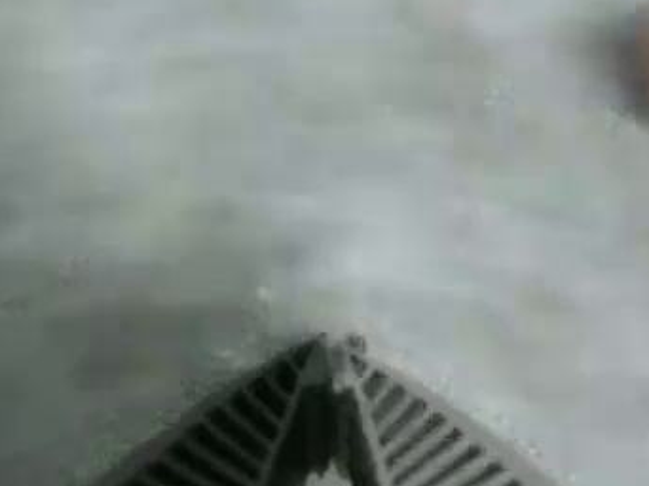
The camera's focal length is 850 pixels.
From the lens, pixel (344, 378) is about 12.0cm away.
distance from pixel (416, 460) to pixel (492, 283) is roughly 3.9cm
Depth-wise, of pixel (492, 283) and pixel (209, 424), the nearer is pixel (209, 424).
